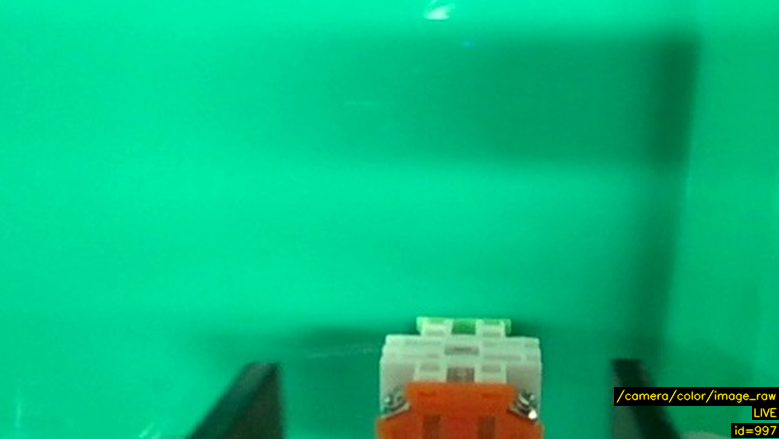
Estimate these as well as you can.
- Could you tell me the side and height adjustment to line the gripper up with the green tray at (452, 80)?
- 0.1 in to the right; 3.2 in up
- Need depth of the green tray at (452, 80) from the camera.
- About 6.2 in
